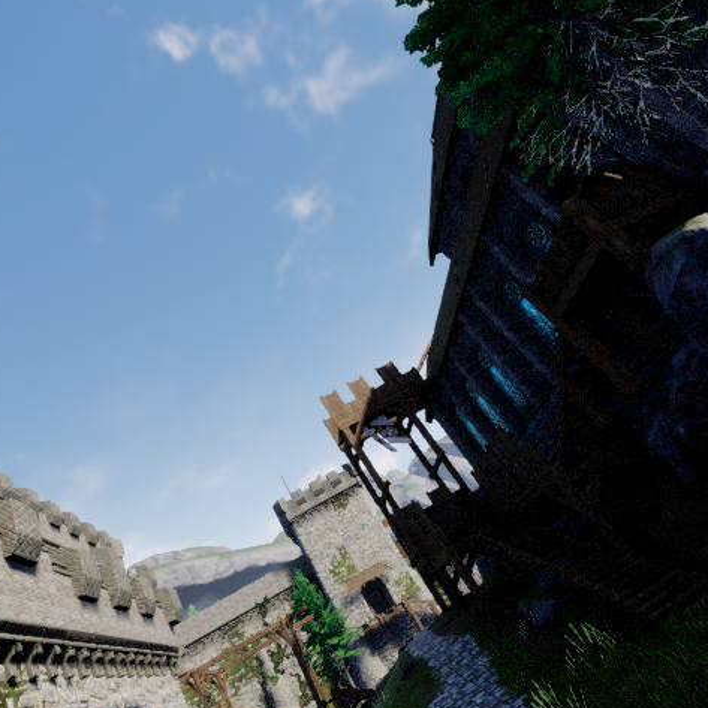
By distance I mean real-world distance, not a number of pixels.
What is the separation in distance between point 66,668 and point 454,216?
85.8ft

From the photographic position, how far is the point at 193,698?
1924 inches

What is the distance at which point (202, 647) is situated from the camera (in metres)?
51.8

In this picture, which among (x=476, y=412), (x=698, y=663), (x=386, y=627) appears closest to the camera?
(x=698, y=663)

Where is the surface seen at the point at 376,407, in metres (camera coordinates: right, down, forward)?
(1.22, 3.32, 28.28)

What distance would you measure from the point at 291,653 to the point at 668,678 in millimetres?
52438

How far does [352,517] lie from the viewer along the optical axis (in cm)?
5794

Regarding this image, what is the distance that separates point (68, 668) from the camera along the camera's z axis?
13.8m

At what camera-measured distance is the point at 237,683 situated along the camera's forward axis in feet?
164

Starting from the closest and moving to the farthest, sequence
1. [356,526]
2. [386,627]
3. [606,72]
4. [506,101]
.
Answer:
1. [606,72]
2. [506,101]
3. [386,627]
4. [356,526]

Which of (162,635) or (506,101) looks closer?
(506,101)

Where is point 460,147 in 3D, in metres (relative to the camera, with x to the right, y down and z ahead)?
(5.01, -9.86, 24.75)

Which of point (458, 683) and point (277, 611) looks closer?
point (458, 683)

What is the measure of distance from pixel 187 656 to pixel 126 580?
4104 cm

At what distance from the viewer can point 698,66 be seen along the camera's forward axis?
12.0 m

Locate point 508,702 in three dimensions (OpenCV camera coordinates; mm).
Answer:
(3972, 9104, 12116)

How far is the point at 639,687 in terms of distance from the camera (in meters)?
9.28

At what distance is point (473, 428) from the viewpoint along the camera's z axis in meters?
29.2

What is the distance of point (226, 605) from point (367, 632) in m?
17.0

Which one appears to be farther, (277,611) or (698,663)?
(277,611)

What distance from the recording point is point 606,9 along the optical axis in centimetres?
966

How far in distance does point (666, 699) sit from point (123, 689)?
1809 cm

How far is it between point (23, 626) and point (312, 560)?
46.3 m
